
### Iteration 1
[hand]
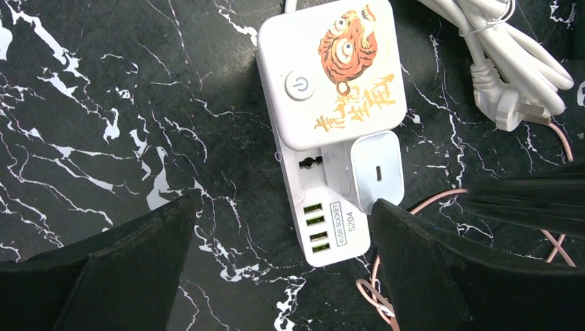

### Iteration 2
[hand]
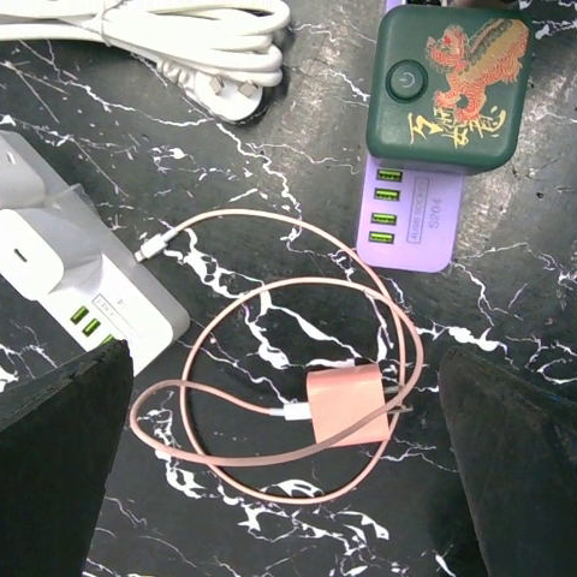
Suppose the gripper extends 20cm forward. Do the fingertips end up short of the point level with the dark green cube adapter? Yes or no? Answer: No
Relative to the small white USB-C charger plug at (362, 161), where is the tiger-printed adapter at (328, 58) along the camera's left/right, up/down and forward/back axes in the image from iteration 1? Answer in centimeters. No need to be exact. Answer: Left by 2cm, up by 4cm and back by 3cm
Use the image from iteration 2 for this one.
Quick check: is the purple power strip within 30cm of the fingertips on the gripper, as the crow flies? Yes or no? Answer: Yes
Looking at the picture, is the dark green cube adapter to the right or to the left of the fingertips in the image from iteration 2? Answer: Right
